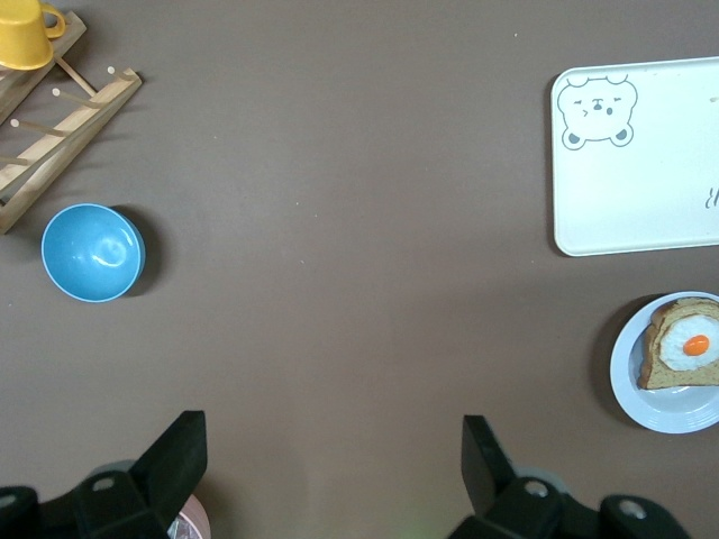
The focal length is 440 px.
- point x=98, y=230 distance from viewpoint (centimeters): 61.4
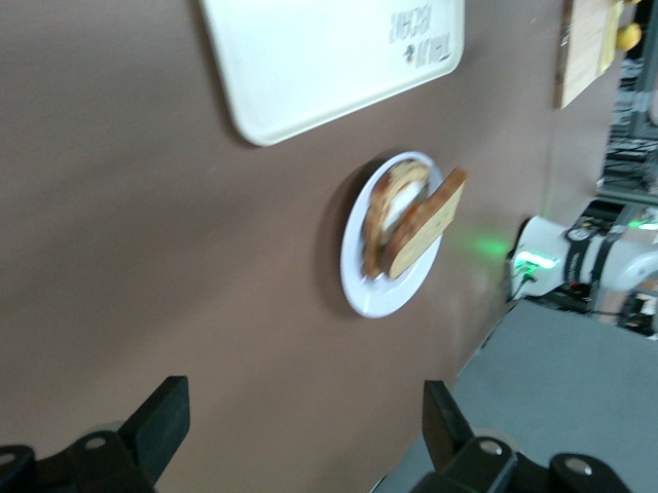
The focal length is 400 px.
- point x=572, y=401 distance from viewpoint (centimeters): 87.2
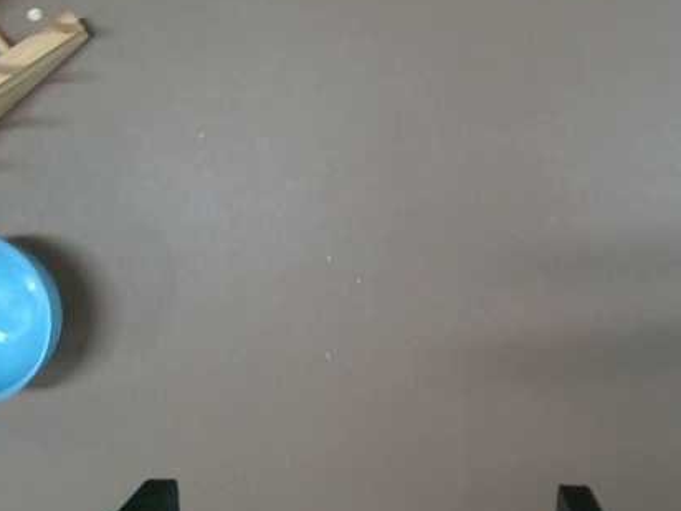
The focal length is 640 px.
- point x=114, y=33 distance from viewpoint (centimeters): 56.7
